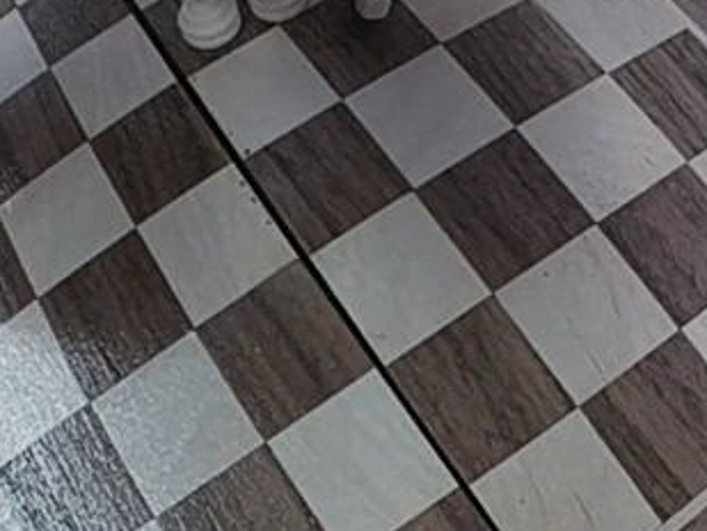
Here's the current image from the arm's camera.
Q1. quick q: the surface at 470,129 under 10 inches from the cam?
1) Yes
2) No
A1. 1

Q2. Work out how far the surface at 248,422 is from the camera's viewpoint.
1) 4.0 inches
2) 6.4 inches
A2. 2

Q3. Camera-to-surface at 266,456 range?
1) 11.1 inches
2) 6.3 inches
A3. 2

